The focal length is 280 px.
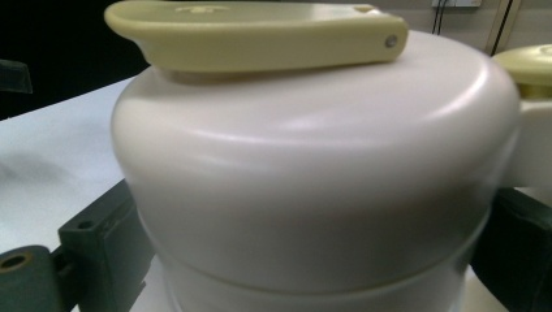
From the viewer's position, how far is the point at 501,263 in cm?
7.0

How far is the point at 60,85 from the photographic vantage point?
0.733 m

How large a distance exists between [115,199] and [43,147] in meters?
0.296

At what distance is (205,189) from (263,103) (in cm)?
1.9

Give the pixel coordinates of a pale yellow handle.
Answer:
[261,31]

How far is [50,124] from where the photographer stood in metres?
0.335

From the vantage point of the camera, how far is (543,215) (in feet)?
0.207

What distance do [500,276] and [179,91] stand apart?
8.9 centimetres

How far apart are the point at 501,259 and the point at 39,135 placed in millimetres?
401

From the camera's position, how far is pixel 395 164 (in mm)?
45

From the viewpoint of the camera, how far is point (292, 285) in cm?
5.3

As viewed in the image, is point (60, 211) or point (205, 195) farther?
point (60, 211)

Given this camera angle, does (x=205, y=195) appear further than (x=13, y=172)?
No

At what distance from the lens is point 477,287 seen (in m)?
0.117

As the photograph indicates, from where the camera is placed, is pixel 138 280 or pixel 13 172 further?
pixel 13 172

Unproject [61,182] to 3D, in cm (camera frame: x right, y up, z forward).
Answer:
(-17.7, -2.2, 23.2)

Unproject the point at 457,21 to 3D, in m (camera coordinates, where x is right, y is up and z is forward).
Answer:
(0.745, 0.551, 1.149)

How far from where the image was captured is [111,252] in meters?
0.061
